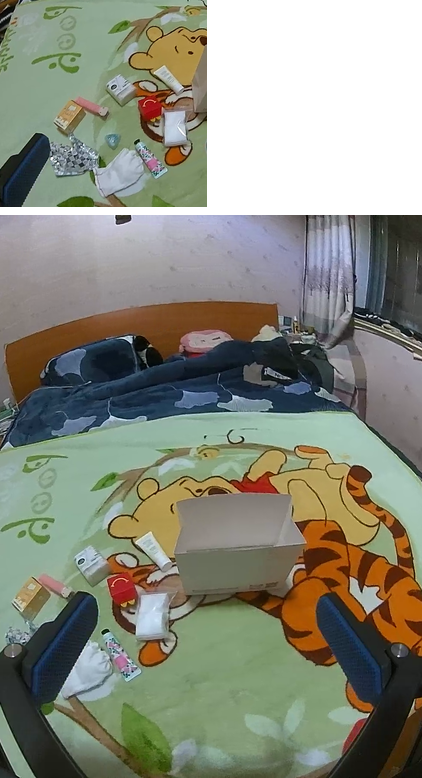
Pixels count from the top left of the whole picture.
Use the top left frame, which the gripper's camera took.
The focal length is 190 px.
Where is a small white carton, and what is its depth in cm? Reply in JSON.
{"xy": [120, 90], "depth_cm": 53.1}
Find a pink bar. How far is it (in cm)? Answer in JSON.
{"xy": [91, 106], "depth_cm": 51.5}
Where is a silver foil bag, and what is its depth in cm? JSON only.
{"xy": [70, 157], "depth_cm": 41.5}
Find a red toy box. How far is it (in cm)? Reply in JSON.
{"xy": [149, 107], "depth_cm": 48.7}
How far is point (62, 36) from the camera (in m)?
0.719
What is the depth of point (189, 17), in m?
0.726
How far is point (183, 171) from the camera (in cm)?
41.5
